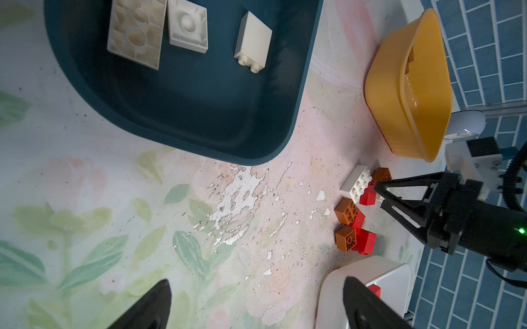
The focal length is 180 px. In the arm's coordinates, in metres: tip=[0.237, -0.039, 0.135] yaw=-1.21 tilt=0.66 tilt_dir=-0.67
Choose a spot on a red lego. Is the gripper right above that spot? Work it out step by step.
Red lego: pixel (366, 238)
Going straight down, the gripper lands at: (193, 211)
Error right in the picture ≈ 0.306 m
Error up in the picture ≈ -0.097 m
Picture right, in the arm's axes = (cos(yaw), sin(yaw)) = (cos(-1.21), sin(-1.21)) = (0.353, -0.936)
Picture up, in the arm's axes = (-sin(yaw), cos(yaw)) = (0.936, 0.353)
Move = error right · picture right + error up · picture up = 0.306 · (0.353, -0.936) + (-0.097) · (0.936, 0.353) = (0.017, -0.321) m
Target = tip + move = (0.237, -0.039) + (0.017, -0.321) = (0.254, -0.360) m
Length of the move = √(0.017² + (-0.321)²) = 0.321 m
Lined up (within 0.02 m)? 0.321 ≥ 0.02, so no
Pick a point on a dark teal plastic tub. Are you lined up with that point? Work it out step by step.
Dark teal plastic tub: pixel (222, 112)
Going straight down, the gripper lands at: (193, 211)
Error right in the picture ≈ 0.034 m
Error up in the picture ≈ 0.098 m
Picture right, in the arm's axes = (cos(yaw), sin(yaw)) = (cos(-1.21), sin(-1.21)) = (0.353, -0.936)
Picture up, in the arm's axes = (-sin(yaw), cos(yaw)) = (0.936, 0.353)
Move = error right · picture right + error up · picture up = 0.034 · (0.353, -0.936) + 0.098 · (0.936, 0.353) = (0.104, 0.003) m
Target = tip + move = (0.237, -0.039) + (0.104, 0.003) = (0.341, -0.036) m
Length of the move = √(0.104² + 0.003²) = 0.104 m
Lined up (within 0.02 m)? 0.104 ≥ 0.02, so no
